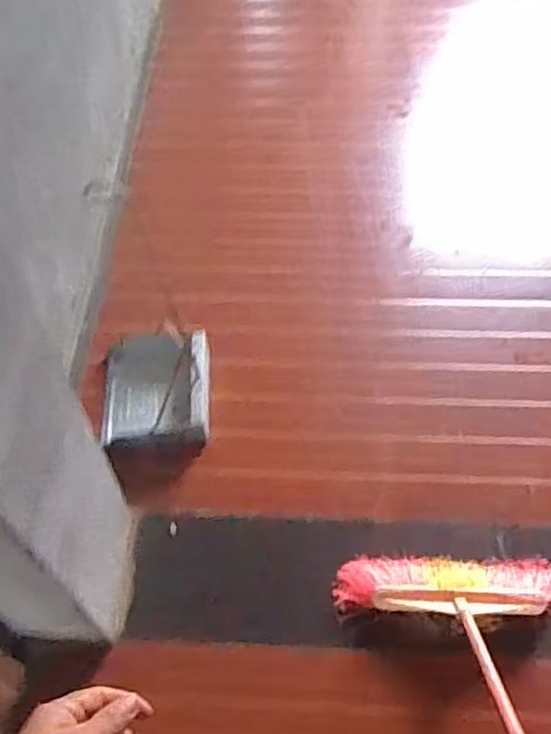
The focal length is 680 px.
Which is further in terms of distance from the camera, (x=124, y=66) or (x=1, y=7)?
(x=124, y=66)

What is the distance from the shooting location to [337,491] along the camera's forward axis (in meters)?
1.419

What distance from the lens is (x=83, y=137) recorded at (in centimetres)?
157.8

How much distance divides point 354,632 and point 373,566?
0.130 m

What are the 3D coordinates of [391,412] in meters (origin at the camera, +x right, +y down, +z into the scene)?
(0.263, 0.112, 1.547)

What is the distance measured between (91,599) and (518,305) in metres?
1.259

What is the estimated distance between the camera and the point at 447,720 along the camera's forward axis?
1.144 metres

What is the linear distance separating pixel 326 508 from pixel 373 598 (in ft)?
0.799

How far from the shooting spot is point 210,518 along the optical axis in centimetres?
135.6

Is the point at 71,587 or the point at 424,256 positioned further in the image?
the point at 424,256

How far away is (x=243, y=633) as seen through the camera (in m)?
1.327

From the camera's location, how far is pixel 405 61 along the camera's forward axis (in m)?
2.334

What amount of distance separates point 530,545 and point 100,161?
4.248 ft

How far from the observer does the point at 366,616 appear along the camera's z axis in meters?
1.226

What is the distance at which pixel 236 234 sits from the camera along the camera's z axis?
1960 millimetres

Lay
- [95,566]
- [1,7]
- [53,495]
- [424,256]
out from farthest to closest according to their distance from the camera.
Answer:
[424,256], [1,7], [95,566], [53,495]

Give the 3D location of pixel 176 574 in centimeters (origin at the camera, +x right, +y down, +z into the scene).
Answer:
(-19.9, 42.1, 131.1)

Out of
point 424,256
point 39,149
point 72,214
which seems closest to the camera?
point 39,149

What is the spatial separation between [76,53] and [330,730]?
4.915ft

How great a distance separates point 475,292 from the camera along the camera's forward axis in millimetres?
1770

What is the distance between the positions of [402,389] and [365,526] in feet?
1.153

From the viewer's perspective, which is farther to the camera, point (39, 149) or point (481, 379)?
point (481, 379)

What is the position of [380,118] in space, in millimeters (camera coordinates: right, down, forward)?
(328, -756, 2258)
